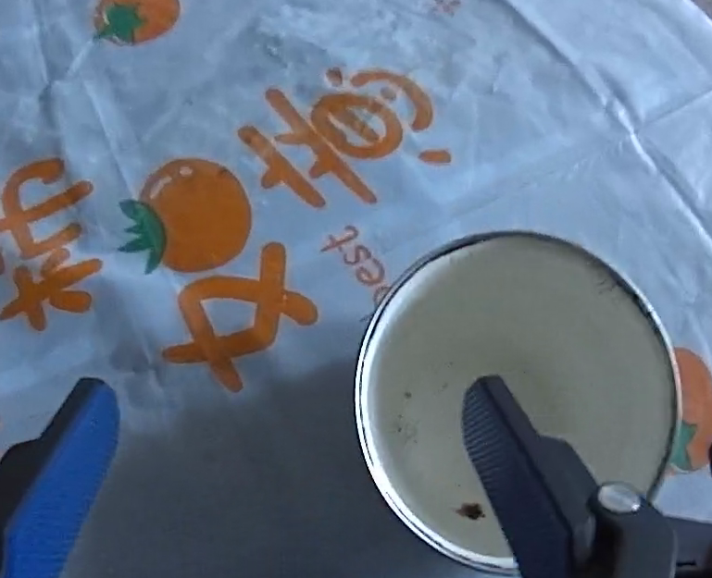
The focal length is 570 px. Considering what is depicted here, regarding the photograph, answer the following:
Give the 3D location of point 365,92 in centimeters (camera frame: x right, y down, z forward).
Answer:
(0.6, -9.5, 26.3)

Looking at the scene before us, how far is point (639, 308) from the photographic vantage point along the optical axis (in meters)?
0.174

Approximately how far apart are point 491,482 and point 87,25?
31.2 centimetres

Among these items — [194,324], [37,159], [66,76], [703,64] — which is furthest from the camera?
[703,64]

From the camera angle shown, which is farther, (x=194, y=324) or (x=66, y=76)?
(x=66, y=76)

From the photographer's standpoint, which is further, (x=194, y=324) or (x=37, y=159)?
(x=37, y=159)

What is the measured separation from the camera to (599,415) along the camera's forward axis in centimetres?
18.2

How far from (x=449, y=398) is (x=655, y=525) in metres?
0.135

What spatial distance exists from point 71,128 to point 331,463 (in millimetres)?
196

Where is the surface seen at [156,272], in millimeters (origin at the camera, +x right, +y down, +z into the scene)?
(-79, -6, 216)

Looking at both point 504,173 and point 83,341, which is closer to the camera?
point 83,341

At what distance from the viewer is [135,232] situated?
0.222m

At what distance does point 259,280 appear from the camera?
21.8 centimetres

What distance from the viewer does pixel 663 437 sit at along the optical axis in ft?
0.515

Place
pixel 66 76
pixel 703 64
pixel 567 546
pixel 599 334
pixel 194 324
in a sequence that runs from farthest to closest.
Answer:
1. pixel 703 64
2. pixel 66 76
3. pixel 194 324
4. pixel 599 334
5. pixel 567 546

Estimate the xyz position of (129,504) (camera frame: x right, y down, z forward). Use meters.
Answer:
(-0.078, 0.078, 0.179)

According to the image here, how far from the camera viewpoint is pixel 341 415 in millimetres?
200

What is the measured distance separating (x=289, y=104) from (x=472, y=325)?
13.8 cm

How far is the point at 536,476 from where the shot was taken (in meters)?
0.087

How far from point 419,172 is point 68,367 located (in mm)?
168

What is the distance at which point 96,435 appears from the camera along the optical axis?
0.339ft

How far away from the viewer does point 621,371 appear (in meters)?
0.177

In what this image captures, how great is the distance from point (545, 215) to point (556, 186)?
0.019 metres
